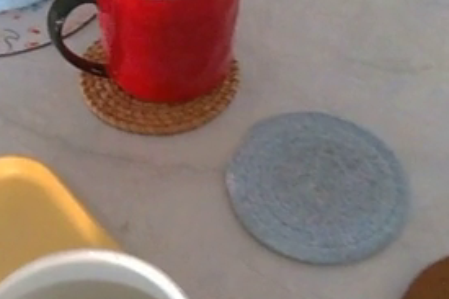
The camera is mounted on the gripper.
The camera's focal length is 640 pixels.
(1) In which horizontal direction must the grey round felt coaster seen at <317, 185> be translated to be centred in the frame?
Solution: left
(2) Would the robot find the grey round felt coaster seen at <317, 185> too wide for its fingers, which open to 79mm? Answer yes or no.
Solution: Yes
